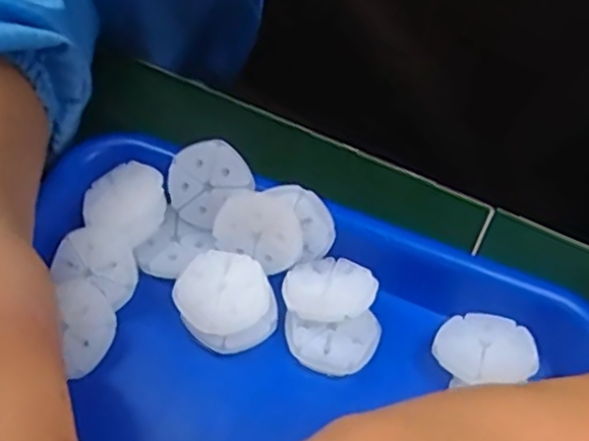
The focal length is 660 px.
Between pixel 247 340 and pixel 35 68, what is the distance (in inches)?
5.87

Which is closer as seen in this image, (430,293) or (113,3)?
(430,293)

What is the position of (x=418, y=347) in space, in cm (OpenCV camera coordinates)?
(5.2, 5.3, 28.1)

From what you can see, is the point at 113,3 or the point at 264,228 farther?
the point at 113,3

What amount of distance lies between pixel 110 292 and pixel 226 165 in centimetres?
7.3

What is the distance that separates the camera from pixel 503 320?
0.28 m

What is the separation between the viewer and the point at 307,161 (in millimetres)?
415

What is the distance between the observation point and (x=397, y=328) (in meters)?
0.28

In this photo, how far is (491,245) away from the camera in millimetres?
320

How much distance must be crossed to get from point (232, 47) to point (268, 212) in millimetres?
128

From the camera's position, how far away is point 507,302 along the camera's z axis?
280 millimetres

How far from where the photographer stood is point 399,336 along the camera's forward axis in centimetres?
28.3

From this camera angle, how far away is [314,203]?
0.918 feet

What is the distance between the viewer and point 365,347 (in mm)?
270

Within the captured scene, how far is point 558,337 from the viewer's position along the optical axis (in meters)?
0.27

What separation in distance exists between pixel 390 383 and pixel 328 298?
0.145ft

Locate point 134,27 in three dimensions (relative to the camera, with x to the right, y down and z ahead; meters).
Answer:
(-0.089, -0.107, 0.364)

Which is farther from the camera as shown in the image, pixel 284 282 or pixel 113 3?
pixel 113 3

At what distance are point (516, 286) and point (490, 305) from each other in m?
0.01

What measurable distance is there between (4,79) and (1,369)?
151mm

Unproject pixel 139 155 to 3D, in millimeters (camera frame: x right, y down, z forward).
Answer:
(-71, -30, 301)
